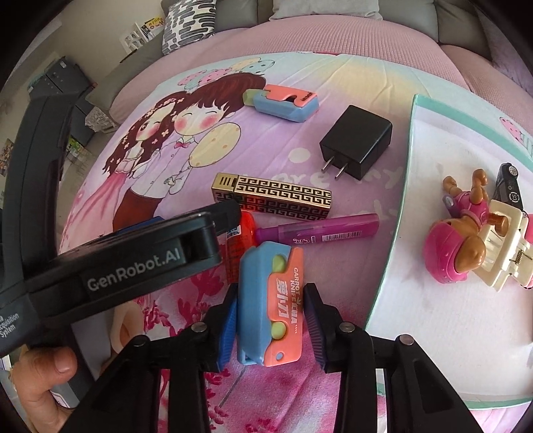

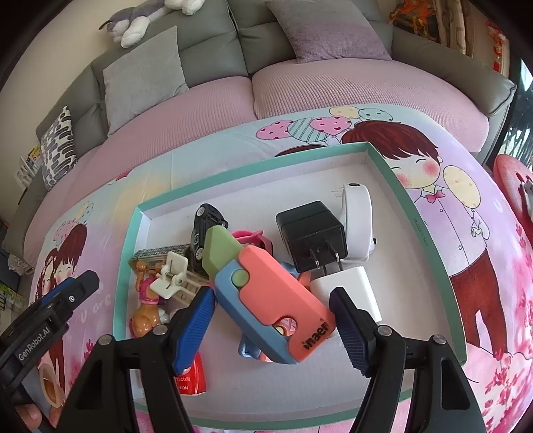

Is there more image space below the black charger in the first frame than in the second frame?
yes
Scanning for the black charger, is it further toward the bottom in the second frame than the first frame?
yes
